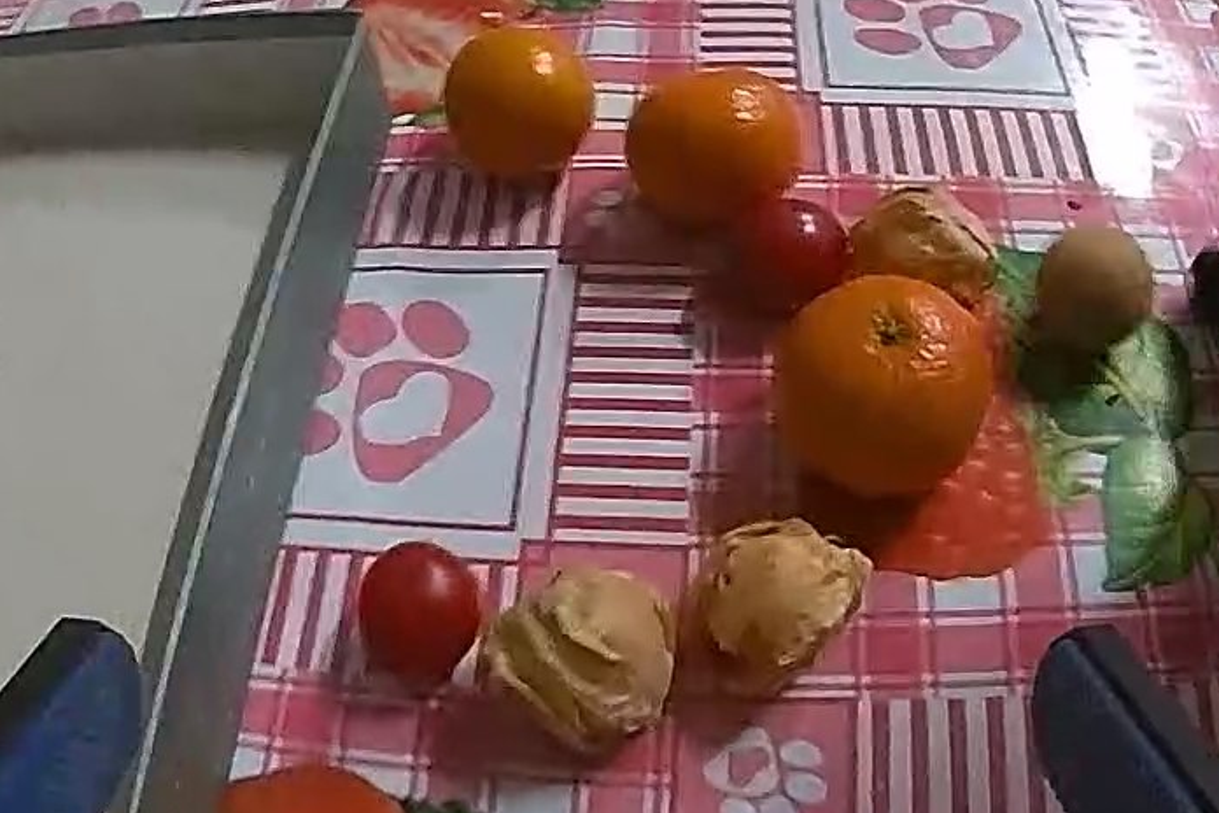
[request] Which way does the small red tomato at pixel (421,610) travel if it's shoved outward, away from the photo's middle, right or left?
[reply] left
[request] Would a coin placed midway between the small red tomato at pixel (421,610) and the large orange at pixel (888,358) be on the left of the large orange at pixel (888,358) in the photo?
[reply] yes
[request] After exchanging the two side halves of this picture, would the left half contain the large orange at pixel (888,358)?
[reply] yes
